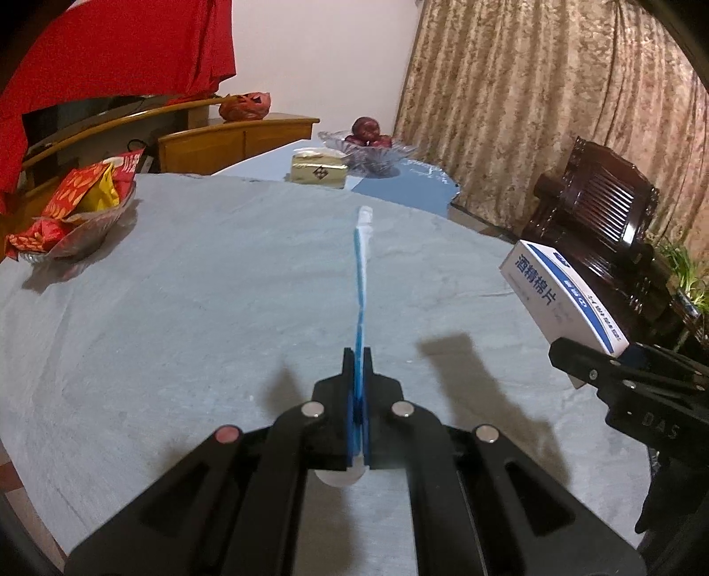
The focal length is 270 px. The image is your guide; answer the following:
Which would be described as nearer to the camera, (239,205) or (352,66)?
(239,205)

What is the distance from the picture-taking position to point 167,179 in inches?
20.34

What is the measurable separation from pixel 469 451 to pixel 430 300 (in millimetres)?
253

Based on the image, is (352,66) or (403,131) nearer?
(352,66)

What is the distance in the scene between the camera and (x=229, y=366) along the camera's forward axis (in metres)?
0.21

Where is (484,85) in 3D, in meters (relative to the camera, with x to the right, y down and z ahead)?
(1.001, -1.619, 1.504)

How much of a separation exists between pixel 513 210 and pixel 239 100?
6.601 feet

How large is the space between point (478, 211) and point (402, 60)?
1.54m

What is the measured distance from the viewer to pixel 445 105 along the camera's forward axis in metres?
1.81

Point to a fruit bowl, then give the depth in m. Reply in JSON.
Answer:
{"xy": [368, 152], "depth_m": 0.602}

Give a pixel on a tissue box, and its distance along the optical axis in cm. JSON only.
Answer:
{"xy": [319, 171], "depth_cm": 51.7}

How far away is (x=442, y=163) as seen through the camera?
2.07 meters

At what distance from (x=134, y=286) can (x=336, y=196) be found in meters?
0.37

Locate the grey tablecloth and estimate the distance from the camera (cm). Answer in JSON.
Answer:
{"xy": [200, 310], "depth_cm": 24.5}

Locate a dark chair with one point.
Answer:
(594, 213)

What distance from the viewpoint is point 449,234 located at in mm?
451

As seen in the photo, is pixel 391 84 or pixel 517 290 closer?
pixel 517 290

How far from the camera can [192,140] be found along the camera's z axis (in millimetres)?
843

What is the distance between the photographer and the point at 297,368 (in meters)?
0.22

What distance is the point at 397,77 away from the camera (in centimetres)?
185.5

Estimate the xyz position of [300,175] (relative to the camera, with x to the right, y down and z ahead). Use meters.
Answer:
(-0.114, -0.237, 0.514)
